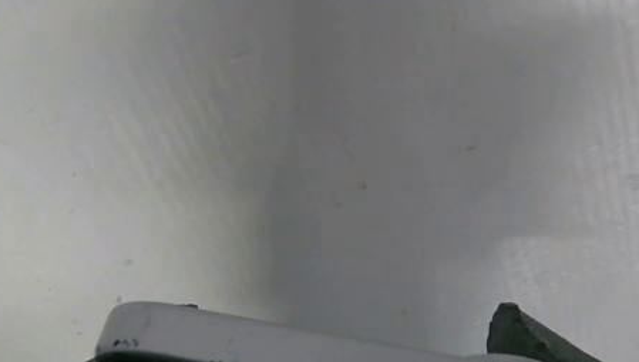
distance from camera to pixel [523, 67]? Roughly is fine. about 15 cm
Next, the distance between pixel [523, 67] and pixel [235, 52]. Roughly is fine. about 7 cm
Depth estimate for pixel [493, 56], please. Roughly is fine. about 15 cm
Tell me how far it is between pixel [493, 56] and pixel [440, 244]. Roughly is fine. about 5 cm
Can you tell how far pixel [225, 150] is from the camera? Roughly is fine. about 18 cm
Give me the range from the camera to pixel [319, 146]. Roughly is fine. about 17 cm
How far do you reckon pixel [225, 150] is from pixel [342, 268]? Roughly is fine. about 5 cm
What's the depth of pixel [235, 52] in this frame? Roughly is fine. about 17 cm
